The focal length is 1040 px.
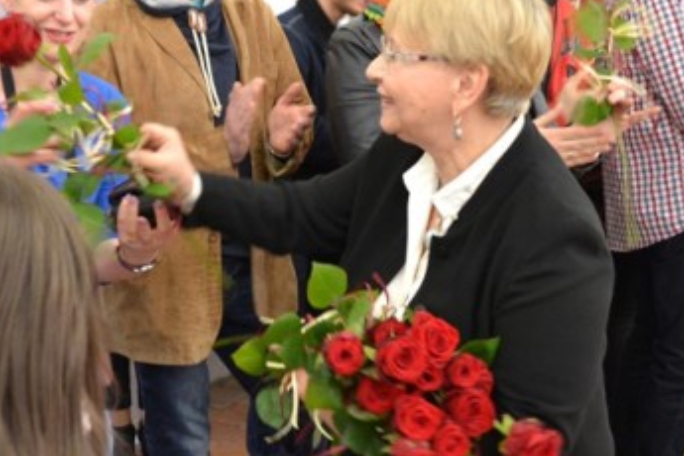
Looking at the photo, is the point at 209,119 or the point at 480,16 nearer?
the point at 480,16

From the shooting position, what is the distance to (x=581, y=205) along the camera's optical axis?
1.93 meters

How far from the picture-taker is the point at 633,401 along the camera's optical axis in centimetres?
355

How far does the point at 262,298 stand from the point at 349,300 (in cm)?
119

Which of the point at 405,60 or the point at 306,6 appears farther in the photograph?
the point at 306,6

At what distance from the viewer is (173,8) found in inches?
112

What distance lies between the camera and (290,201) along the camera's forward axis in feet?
7.67

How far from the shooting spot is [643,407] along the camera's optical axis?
11.3 ft

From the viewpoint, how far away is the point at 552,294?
72.6 inches

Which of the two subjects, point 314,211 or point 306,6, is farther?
point 306,6

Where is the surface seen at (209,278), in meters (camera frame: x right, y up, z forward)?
(-0.36, -0.14, 2.84)

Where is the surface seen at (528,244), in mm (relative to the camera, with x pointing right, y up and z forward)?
(323, -28, 1877)

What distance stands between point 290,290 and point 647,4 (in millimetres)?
1349

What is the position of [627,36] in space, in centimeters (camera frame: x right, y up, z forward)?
(76, 52, 290)

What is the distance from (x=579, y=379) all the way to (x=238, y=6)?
166cm

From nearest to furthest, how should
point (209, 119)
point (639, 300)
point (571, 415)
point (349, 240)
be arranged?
point (571, 415) < point (349, 240) < point (209, 119) < point (639, 300)

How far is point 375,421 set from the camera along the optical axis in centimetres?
179

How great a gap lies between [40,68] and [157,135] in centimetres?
41

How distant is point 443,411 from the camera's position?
5.72 feet

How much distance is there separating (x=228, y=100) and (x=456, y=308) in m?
1.14

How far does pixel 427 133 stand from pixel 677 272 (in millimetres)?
1572

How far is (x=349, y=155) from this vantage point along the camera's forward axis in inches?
108

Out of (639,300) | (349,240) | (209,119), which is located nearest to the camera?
(349,240)
